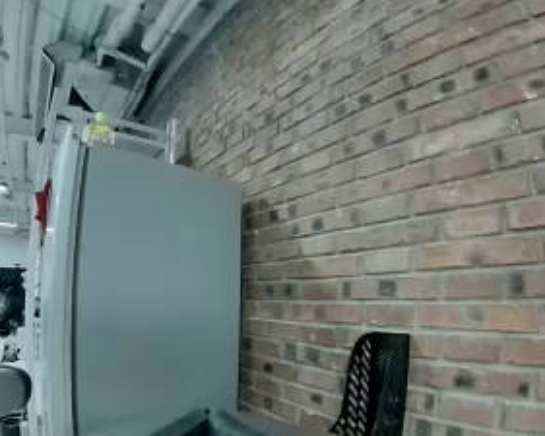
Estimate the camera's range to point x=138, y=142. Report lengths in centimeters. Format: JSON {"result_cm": 131.6}
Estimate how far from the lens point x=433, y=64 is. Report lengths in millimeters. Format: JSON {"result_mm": 637}
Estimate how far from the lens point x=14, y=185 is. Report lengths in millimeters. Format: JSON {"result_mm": 2687}
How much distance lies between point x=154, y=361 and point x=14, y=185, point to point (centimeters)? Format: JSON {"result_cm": 353.0}
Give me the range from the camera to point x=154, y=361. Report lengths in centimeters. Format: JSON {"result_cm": 63.0}
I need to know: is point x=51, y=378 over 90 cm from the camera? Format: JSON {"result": false}
